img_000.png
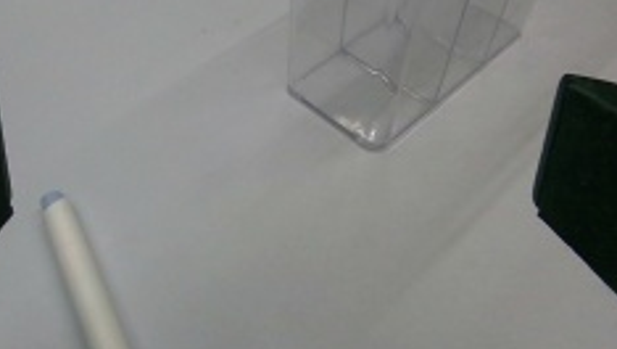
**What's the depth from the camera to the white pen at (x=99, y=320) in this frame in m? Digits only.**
0.20

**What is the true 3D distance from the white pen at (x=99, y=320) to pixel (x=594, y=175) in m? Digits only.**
0.17

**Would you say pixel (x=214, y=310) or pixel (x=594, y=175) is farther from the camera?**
pixel (x=214, y=310)

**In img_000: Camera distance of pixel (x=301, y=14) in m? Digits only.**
0.25

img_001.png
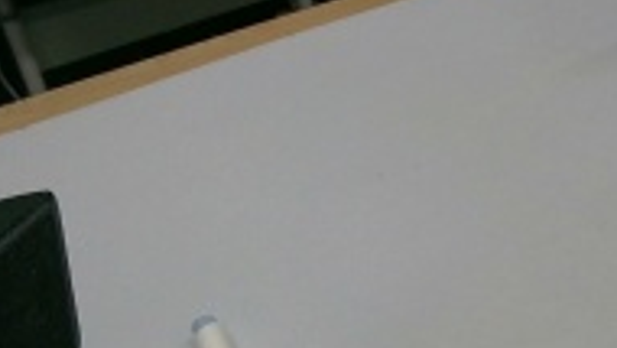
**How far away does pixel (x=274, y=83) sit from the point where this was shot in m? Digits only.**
0.48

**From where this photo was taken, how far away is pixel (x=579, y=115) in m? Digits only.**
0.39

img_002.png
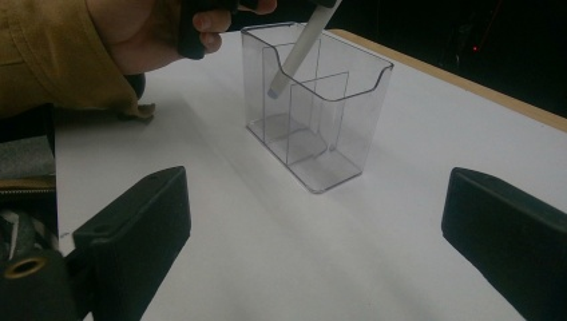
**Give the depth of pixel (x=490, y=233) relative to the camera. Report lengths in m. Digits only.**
0.07

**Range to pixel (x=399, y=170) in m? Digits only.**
0.28

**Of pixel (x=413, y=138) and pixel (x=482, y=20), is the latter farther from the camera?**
Yes.

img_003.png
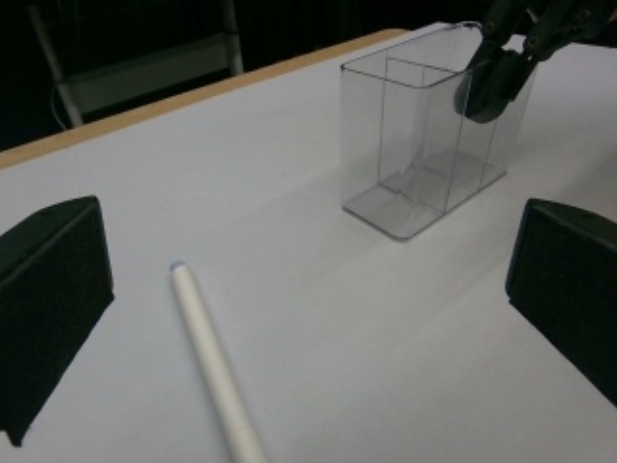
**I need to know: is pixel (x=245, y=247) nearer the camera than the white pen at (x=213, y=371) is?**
No.

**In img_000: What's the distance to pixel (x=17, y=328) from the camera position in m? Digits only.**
0.21

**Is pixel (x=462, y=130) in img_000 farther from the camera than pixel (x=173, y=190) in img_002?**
Yes.

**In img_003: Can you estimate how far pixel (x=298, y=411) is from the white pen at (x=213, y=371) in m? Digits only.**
0.04

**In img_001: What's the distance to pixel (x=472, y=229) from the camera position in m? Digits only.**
0.31

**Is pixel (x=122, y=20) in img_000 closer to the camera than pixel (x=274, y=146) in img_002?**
No.

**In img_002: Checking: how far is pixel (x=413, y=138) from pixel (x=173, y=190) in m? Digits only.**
0.30

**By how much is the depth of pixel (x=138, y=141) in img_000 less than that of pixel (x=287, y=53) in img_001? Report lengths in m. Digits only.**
0.26

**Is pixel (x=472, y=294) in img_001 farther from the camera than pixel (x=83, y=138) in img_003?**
No.

